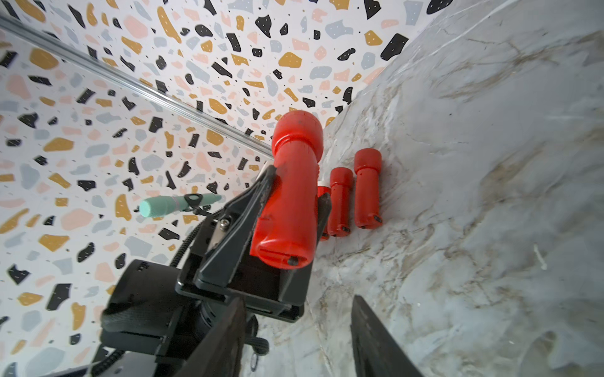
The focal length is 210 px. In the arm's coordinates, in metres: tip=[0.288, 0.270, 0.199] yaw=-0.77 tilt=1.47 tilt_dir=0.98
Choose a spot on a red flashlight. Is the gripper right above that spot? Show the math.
Red flashlight: pixel (294, 153)
Where the gripper would land: (522, 373)
Gap right in the picture ≈ 0.017 m (measured parallel to the ground, though from here the point appears left of the landing spot)
Gap up in the picture ≈ 0.092 m
Picture right, in the arm's axes = (cos(yaw), sin(yaw)) = (cos(-0.77), sin(-0.77)) = (0.718, -0.696)
Picture up, in the arm's axes = (-sin(yaw), cos(yaw)) = (0.696, 0.718)
Move = gap right × picture right + gap up × picture up = 0.017 × (0.718, -0.696) + 0.092 × (0.696, 0.718) = (0.076, 0.054) m
New position = tip + move = (0.288, 0.270) + (0.076, 0.054) = (0.364, 0.324) m
Length of the move = √(0.076² + 0.054²) = 0.093 m
Lined up (within 0.02 m)? 0.093 ≥ 0.02, so no
